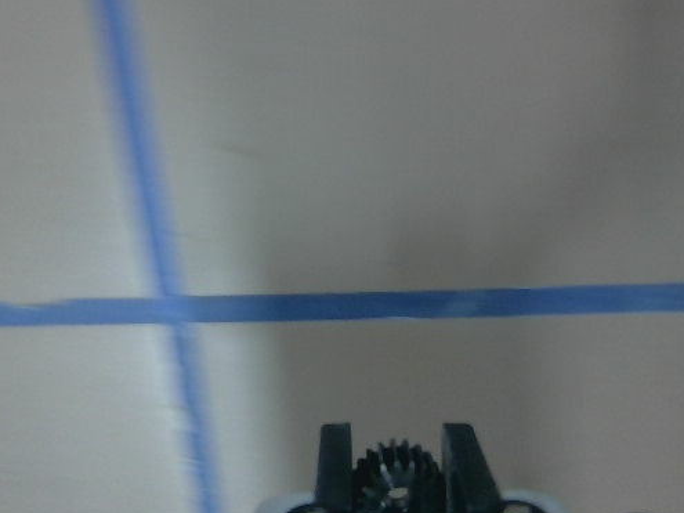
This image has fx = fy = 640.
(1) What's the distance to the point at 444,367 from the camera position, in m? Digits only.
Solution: 0.239
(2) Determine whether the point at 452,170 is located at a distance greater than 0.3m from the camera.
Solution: No.
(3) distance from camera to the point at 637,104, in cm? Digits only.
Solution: 20.5
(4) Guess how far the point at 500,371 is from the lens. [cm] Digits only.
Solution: 23.7
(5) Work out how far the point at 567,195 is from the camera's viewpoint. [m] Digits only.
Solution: 0.216
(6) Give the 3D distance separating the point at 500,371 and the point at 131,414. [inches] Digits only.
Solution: 5.8
